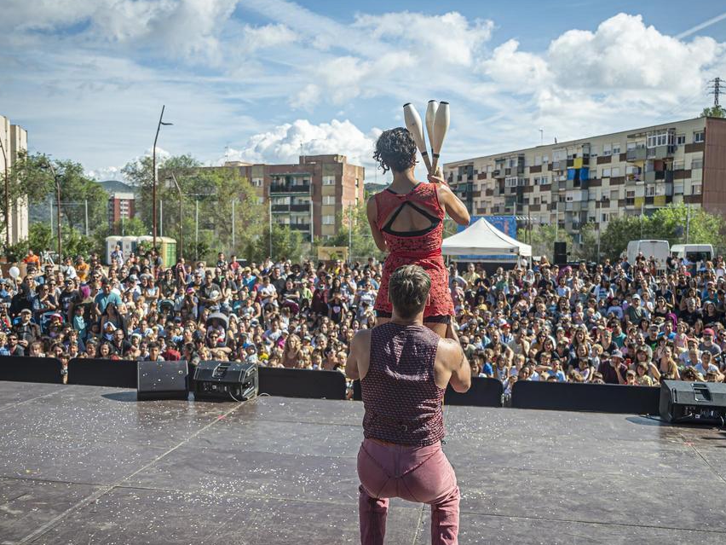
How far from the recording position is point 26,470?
4.76 meters

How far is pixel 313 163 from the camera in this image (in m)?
76.4

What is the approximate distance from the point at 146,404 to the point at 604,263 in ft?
42.9

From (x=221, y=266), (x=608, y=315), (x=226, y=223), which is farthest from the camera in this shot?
(x=226, y=223)

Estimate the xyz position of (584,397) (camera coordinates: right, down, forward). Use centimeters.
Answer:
(226, 128, 703)

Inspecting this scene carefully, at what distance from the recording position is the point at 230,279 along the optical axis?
16046 millimetres

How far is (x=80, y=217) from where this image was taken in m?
76.2

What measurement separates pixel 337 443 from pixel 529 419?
1.93 m

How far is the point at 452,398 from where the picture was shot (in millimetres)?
7509

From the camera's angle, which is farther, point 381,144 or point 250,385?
point 250,385

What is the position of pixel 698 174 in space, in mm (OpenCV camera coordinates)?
(22722, -6646, 46427)

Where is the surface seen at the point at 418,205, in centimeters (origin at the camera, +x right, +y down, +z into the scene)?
(28, -34, 350)

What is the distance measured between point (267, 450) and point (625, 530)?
262 cm

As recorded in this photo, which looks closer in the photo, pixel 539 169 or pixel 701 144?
pixel 701 144

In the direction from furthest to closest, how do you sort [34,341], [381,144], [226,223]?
[226,223]
[34,341]
[381,144]

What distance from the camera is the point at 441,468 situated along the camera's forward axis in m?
2.85

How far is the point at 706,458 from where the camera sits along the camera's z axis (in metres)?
5.04

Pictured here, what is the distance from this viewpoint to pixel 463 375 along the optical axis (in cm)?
291

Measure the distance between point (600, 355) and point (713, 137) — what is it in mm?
41801

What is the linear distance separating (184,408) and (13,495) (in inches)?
94.6

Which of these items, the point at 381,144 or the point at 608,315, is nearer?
the point at 381,144

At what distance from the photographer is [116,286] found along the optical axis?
568 inches

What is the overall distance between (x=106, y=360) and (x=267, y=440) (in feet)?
11.1
